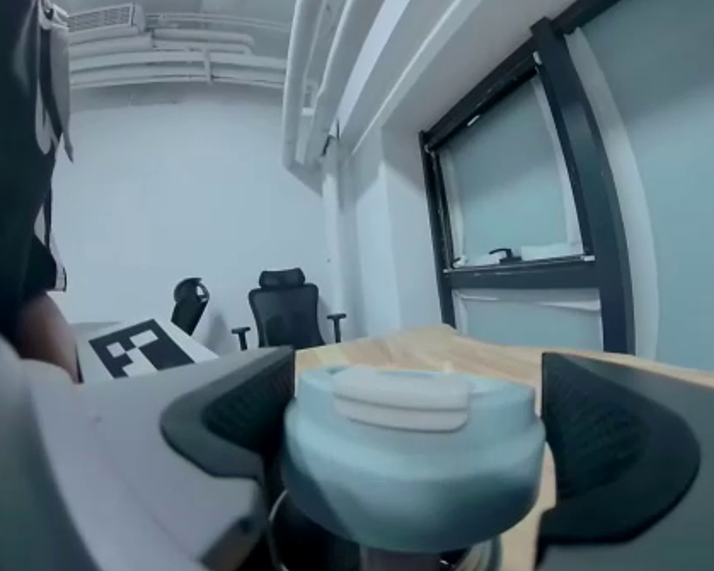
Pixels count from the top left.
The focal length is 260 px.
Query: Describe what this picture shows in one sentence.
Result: A gripper with dark fingers holds a container with a pale blue lid near a table, in a white room with black office chairs, exposed ceiling pipes and dark-framed windows.
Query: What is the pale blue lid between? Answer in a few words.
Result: The two dark gripper fingers
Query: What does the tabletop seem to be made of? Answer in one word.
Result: Wood
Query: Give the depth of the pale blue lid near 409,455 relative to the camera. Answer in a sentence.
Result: The pale blue lid near 409,455 lies at roughly 0.05 metres from the camera.
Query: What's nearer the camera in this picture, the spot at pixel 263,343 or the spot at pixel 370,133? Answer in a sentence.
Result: Between the spot at pixel 370,133 and the spot at pixel 263,343, the nearer to the camera turns out to be the spot at pixel 370,133.
